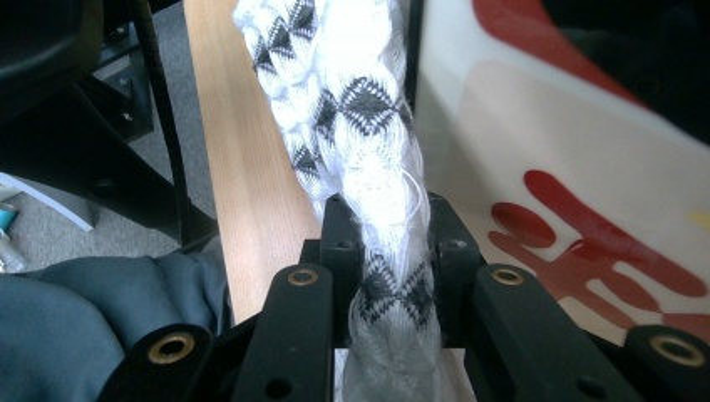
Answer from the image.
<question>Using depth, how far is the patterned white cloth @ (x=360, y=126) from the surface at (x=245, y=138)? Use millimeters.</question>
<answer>204 millimeters</answer>
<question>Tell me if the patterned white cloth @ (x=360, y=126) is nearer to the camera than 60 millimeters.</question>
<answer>no</answer>
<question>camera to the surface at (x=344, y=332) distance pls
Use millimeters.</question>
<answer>79 millimeters</answer>
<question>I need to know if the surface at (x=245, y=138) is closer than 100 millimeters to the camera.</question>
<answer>no</answer>
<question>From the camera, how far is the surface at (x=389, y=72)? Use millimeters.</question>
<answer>75 millimeters</answer>
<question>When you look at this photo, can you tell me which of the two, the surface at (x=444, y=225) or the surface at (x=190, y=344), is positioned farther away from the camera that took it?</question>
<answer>the surface at (x=444, y=225)</answer>
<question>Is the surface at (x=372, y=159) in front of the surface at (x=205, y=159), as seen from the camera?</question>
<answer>yes</answer>
